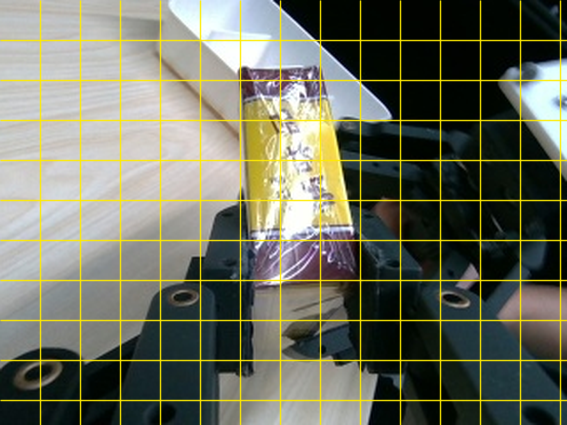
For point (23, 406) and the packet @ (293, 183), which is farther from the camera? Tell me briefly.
The packet @ (293, 183) is the more distant one.
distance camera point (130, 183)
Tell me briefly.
Roughly 10.1in.
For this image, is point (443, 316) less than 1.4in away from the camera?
No.
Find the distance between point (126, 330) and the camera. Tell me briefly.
That's 7.5in.
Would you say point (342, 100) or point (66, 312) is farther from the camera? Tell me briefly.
It would be point (342, 100).
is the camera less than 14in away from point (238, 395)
Yes.
